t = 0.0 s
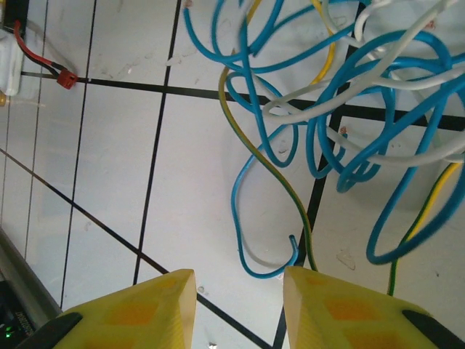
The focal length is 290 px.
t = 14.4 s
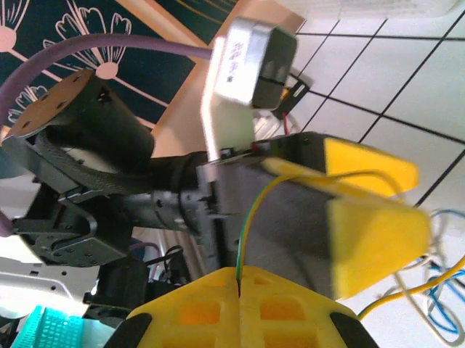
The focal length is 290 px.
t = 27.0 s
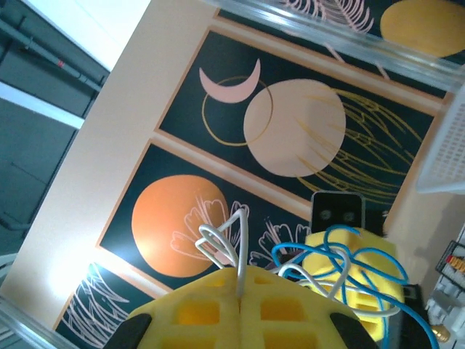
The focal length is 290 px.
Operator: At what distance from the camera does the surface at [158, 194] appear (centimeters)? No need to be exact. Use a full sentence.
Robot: From the viewpoint of this photo, the surface at [158, 194] is 75 cm away.
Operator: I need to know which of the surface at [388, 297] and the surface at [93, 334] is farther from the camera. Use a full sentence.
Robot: For the surface at [388, 297] versus the surface at [93, 334], the deeper object is the surface at [93, 334].
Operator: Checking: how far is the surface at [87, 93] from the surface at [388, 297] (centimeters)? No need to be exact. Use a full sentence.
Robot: The surface at [87, 93] and the surface at [388, 297] sit about 369 cm from each other.
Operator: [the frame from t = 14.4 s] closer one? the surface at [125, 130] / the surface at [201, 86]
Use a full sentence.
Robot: Out of the surface at [125, 130] and the surface at [201, 86], closest to the camera is the surface at [125, 130].
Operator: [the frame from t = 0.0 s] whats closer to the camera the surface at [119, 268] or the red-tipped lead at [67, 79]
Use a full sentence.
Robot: Between the surface at [119, 268] and the red-tipped lead at [67, 79], the one closer to the camera is the surface at [119, 268].
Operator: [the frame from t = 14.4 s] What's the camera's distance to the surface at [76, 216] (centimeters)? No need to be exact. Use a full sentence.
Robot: The distance between the camera and the surface at [76, 216] comes out to 21 cm.
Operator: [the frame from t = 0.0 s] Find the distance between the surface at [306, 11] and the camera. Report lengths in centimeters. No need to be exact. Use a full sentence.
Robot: As far as I can tell, the surface at [306, 11] is 11 cm from the camera.
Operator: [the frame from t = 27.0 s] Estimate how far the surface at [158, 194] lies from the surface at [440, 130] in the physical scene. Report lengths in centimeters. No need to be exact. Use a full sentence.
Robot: A string stretched from the surface at [440, 130] to the surface at [158, 194] would measure 67 cm.
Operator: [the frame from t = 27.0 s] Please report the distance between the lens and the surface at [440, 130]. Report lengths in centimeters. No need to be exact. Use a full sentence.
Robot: Looking through the camera, the surface at [440, 130] is about 60 cm away.
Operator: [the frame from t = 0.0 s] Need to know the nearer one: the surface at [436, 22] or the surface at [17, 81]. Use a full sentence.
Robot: Checking the surface at [436, 22] against the surface at [17, 81], the one with less depth is the surface at [436, 22].
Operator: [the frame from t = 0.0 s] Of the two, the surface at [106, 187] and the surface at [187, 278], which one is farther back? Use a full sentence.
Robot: Checking the surface at [106, 187] against the surface at [187, 278], the farther from the camera turns out to be the surface at [106, 187].
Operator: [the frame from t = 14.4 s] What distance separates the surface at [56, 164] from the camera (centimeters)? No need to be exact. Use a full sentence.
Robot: The surface at [56, 164] appears at a camera distance of 16 cm.
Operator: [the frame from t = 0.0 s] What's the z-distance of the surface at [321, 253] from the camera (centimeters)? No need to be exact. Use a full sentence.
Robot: The distance between the camera and the surface at [321, 253] comes out to 11 cm.
